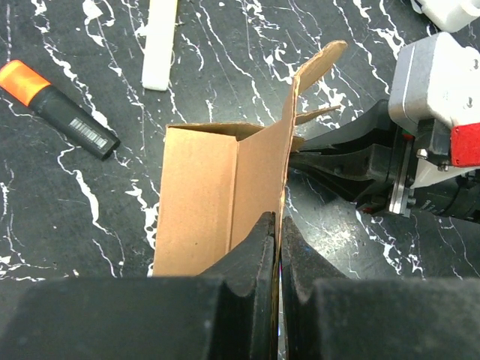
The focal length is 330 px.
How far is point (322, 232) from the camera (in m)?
0.332
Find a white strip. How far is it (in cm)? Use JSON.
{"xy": [161, 41], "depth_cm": 30.1}
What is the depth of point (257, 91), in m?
0.330
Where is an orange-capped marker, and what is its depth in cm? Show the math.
Pixel: (55, 109)
Endpoints: (48, 121), (67, 96)
Size in the image = √((67 - 48)² + (121 - 96)²) = 31 px
True size ≈ 2.7 cm
Depth = focal length · true size / size in the image = 330 · 2.7 / 31 = 28.7 cm
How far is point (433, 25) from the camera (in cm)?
38.4
